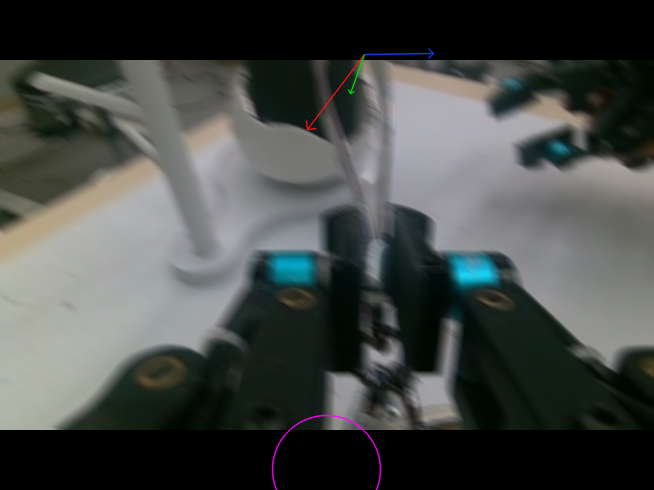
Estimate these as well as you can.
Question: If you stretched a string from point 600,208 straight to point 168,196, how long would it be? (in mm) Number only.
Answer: 420

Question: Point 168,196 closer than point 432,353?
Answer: No

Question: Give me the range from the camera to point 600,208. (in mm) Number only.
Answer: 351

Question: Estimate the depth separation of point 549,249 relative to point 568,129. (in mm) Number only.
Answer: 53

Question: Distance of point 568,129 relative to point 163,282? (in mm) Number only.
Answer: 325

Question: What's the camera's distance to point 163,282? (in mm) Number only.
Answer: 306

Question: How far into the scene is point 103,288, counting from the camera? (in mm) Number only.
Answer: 305

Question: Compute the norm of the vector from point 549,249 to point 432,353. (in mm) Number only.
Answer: 286

